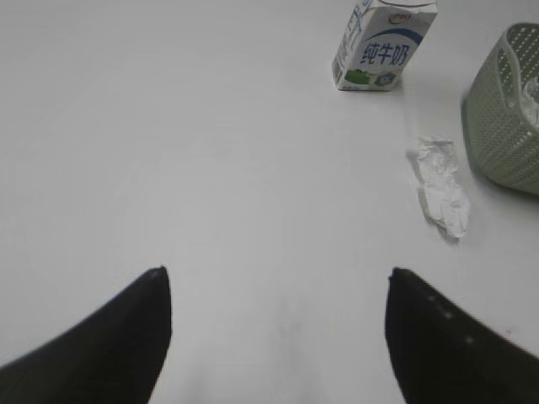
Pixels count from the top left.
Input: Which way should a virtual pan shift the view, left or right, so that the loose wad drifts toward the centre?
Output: right
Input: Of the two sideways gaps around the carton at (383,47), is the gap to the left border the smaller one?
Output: no
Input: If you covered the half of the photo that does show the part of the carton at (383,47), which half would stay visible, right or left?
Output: left
